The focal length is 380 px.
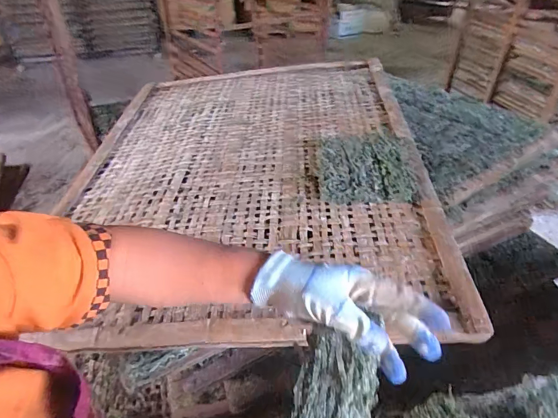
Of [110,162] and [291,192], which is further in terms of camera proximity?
[110,162]

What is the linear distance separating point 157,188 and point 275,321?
17.23 inches

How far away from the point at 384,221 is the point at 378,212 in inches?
0.91

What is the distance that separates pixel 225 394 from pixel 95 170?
63.5 centimetres

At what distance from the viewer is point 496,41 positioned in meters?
2.373

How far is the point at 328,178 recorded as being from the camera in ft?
2.337

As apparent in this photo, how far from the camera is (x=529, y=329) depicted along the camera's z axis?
900 millimetres

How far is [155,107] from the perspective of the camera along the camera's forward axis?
119.1cm

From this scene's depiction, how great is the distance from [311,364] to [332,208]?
0.370 metres

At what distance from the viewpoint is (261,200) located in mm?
724

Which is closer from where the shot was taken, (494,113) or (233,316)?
(233,316)

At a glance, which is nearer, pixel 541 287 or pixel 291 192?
pixel 291 192

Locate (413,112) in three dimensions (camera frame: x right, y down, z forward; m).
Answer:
(0.414, -0.299, 1.164)

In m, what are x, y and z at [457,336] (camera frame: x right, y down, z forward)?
(0.234, 0.167, 0.494)

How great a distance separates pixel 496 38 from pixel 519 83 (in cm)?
33.0

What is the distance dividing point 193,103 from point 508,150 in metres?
0.879

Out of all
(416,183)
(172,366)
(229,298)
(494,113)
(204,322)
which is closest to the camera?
(229,298)

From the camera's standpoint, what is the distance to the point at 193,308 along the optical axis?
1.901 ft

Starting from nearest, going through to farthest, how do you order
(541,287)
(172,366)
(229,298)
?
(229,298), (172,366), (541,287)

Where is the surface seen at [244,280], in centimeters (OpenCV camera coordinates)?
(-3.4, 7.2, 38.0)

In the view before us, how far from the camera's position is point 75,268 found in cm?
33.8

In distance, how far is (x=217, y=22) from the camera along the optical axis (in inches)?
100.42

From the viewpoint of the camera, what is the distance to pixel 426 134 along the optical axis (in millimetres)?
1053
